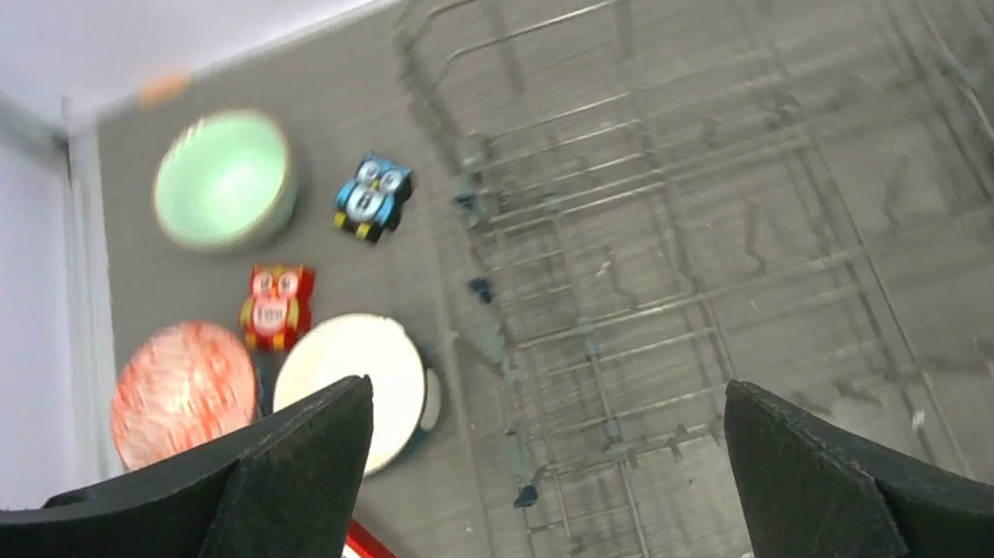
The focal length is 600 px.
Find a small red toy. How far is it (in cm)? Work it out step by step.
Position in the image: (275, 312)
Opposite edges: (275, 351), (278, 267)
Apparent size = √((278 − 275)² + (351 − 267)²) = 84 px
Actual size ≈ 7.0 cm
Distance = focal length × actual size ÷ apparent size = 600 × 7.0 ÷ 84 = 50.0 cm
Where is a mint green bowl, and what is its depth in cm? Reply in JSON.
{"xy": [226, 181], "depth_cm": 49.8}
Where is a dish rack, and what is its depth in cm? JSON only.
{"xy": [786, 201], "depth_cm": 45.6}
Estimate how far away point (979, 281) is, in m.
0.419
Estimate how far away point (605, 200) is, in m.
0.479
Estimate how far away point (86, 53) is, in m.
0.556
